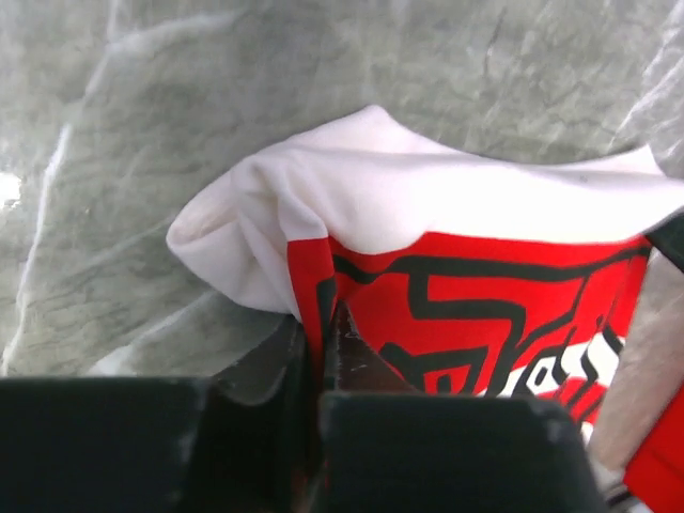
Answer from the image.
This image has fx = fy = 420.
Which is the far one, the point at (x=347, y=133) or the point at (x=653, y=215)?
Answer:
the point at (x=653, y=215)
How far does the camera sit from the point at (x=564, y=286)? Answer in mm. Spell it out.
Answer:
one hundred ninety-five millimetres
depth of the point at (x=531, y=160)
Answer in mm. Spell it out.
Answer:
one hundred seventy millimetres
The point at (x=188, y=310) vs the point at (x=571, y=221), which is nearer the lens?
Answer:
the point at (x=188, y=310)
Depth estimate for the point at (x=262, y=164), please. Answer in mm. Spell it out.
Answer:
one hundred fifteen millimetres
